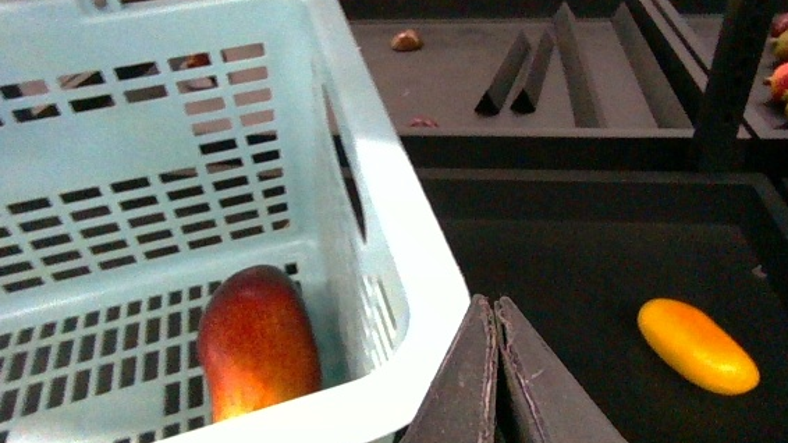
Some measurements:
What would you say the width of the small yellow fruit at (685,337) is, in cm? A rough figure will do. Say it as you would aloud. six centimetres
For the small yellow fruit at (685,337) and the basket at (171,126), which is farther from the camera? the small yellow fruit
